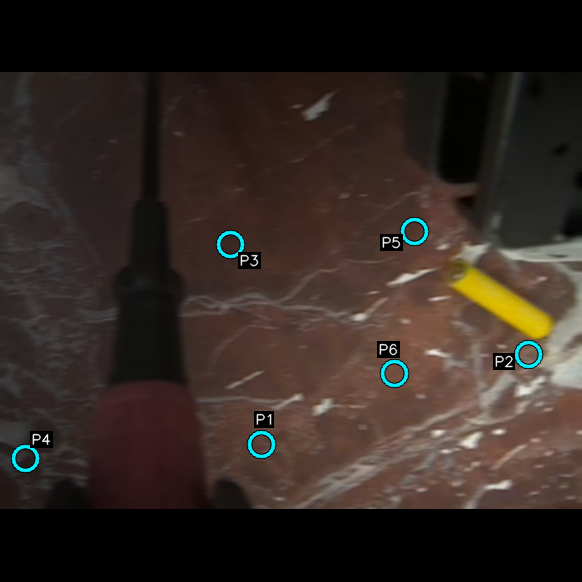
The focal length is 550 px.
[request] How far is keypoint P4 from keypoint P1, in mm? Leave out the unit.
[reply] 101
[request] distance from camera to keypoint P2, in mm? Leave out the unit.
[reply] 266
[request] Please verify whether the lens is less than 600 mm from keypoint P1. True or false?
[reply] true
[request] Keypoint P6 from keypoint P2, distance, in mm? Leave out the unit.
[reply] 55
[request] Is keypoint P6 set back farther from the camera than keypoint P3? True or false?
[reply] true
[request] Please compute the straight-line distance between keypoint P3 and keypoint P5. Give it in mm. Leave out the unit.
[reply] 70
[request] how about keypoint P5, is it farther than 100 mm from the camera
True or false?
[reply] true
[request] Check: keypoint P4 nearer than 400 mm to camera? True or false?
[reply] true
